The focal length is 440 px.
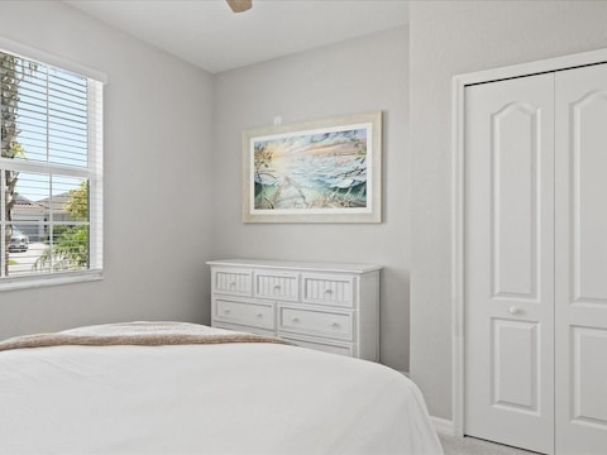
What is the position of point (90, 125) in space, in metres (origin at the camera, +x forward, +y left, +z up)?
(3.20, 1.59, 0.76)

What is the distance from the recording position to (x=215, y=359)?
1510 mm

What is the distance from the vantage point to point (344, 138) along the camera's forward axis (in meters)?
3.66

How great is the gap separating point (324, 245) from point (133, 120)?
74.1 inches

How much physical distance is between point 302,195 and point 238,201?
2.42ft

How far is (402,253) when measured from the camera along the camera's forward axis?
3.45 meters

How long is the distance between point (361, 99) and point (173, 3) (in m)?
1.58

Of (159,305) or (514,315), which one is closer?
(514,315)

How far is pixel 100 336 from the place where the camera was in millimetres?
1678

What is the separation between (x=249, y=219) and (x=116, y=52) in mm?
1776

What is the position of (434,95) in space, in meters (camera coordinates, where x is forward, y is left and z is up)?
(2.60, -0.76, 0.77)

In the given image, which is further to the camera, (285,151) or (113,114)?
(285,151)

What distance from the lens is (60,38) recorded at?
292cm

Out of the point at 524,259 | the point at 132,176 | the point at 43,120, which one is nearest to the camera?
the point at 524,259

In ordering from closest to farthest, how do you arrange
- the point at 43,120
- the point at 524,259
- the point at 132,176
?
the point at 524,259 → the point at 43,120 → the point at 132,176

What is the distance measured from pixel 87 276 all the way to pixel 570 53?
328cm

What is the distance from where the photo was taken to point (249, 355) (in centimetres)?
156

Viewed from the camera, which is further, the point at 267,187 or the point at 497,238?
the point at 267,187

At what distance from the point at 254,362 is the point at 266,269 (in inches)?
80.0

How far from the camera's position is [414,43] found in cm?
266

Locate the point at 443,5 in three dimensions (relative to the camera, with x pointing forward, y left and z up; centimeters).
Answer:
(256, -80, 127)

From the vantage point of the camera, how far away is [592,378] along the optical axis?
87.1 inches

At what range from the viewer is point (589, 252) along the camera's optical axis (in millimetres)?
2217
